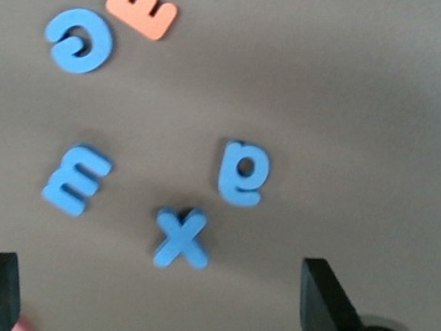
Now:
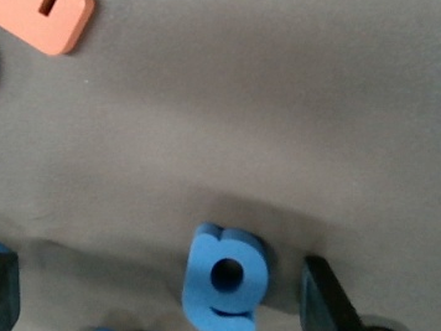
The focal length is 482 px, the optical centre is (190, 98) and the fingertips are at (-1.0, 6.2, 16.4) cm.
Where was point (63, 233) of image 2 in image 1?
[145, 146]
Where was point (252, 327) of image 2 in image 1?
[258, 198]
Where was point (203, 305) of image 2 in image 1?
[231, 185]
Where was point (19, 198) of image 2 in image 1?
[119, 126]
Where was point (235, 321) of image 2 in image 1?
[249, 194]
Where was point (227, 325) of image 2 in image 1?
[244, 197]
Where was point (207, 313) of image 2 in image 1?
[233, 190]
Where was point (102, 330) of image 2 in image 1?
[166, 206]
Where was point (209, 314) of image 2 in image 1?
[234, 190]
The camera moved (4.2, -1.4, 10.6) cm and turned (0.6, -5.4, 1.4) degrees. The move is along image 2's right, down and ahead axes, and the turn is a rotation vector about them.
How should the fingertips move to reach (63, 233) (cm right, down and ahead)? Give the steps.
In image 1: (145, 146)
Lens distortion: small
With the camera's turn undone = (145, 146) rotated by (-0.6, 5.4, -1.4) degrees = (192, 151)
Shift in x = 192 - 63 = 129 px
Pixels from centre = 192 - 190 = 2 px
Depth = (focal length * move right - pixels from centre * move ahead) / shift = (482 * 4.2 - 2 * 10.6) / 129 = (2024.4 - 21.2) / 129 = 2003.2 / 129 = 15.5 cm
Right of the camera = (x - centre x) * depth / focal length = (63 - 190) * 15.5 / 482 = -4.1 cm
Down from the camera = (y - centre y) * depth / focal length = (233 - 98) * 15.5 / 482 = 4.3 cm
From the fingertips = (right, down, depth) - fingertips = (-4.1, 4.3, 15.5) - (-1.0, 6.2, 16.4) = (-3.1, -1.9, -0.9) cm
Would closing now pinch that exact spot? no
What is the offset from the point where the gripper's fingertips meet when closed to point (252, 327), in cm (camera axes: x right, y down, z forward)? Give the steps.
In image 1: (258, 198)
Lens distortion: small
With the camera's turn undone = (258, 198) rotated by (-0.6, 5.4, -1.4) degrees = (308, 203)
Shift in y = 203 - 327 = -124 px
Pixels from centre = 203 - 98 = 105 px
Depth = (focal length * move down - pixels from centre * move ahead) / shift = (482 * (-1.4) - 105 * 10.6) / (-124) = (-674.8 - 1113) / (-124) = -1787.8 / (-124) = 14.4 cm
Right of the camera = (x - centre x) * depth / focal length = (252 - 190) * 14.4 / 482 = 1.9 cm
Down from the camera = (y - centre y) * depth / focal length = (327 - 98) * 14.4 / 482 = 6.8 cm
From the fingertips = (right, down, depth) - fingertips = (1.9, 6.8, 14.4) - (-1.0, 6.2, 16.4) = (2.9, 0.6, -2.0) cm
Would closing now pinch that exact spot? maybe
